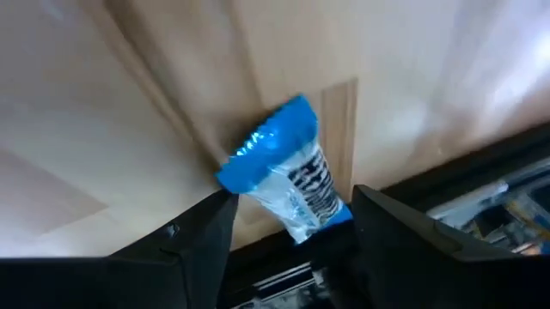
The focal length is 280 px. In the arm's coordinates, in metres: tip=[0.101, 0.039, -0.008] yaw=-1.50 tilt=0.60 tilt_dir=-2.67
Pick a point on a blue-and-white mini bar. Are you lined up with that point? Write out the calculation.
Blue-and-white mini bar: pixel (284, 175)
Spot straight below the gripper: (301, 200)
Offset right in the image ≈ -0.008 m
Offset up in the image ≈ 0.023 m
Image right, in the arm's axes = (cos(yaw), sin(yaw)) = (cos(-1.50), sin(-1.50)) = (0.071, -0.997)
Image up, in the arm's axes = (-sin(yaw), cos(yaw)) = (0.997, 0.071)
Move = offset right · image right + offset up · image up = -0.008 · (0.071, -0.997) + 0.023 · (0.997, 0.071) = (0.022, 0.010) m
Goal = tip + move = (0.101, 0.039) + (0.022, 0.010) = (0.123, 0.049) m
Distance to move = √(0.022² + 0.010²) = 0.024 m
Lined up (within 0.02 m)? 0.024 ≥ 0.02, so no
